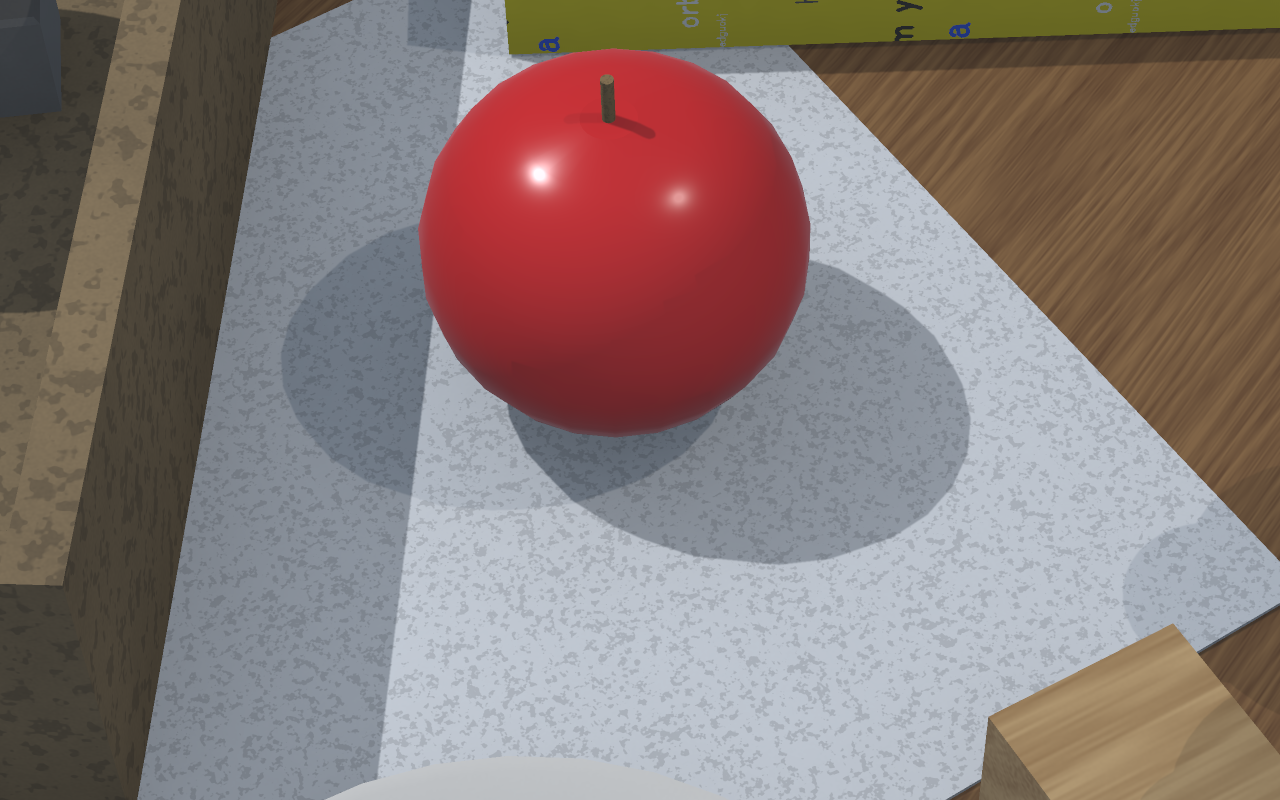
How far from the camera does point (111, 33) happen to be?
686 mm

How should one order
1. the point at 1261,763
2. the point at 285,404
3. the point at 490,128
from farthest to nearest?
the point at 285,404 > the point at 490,128 > the point at 1261,763

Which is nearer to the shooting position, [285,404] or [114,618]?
[114,618]

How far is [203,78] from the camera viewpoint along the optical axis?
0.613 meters

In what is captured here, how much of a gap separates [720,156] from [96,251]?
4.49 inches

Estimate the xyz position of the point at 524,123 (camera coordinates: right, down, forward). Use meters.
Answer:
(-0.021, -0.051, 0.579)

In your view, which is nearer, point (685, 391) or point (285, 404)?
point (685, 391)

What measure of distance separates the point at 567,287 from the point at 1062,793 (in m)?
0.128

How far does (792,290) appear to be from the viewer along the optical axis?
0.590 m

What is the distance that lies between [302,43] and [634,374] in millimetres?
151

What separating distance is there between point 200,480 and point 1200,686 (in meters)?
0.200

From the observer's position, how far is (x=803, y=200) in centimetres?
59.7

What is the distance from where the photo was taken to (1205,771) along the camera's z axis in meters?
0.524

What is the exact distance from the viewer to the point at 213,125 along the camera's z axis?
2.050ft

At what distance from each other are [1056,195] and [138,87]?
196 millimetres

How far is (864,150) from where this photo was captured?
663mm

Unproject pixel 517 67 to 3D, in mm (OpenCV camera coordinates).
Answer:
(-26, -72, 681)

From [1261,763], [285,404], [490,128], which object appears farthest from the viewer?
[285,404]

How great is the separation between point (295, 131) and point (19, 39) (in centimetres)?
6.1

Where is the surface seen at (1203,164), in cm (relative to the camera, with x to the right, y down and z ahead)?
(11.8, -4.9, 66.0)

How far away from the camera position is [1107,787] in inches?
20.59

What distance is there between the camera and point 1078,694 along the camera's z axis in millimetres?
534

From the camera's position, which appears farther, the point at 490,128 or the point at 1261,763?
the point at 490,128
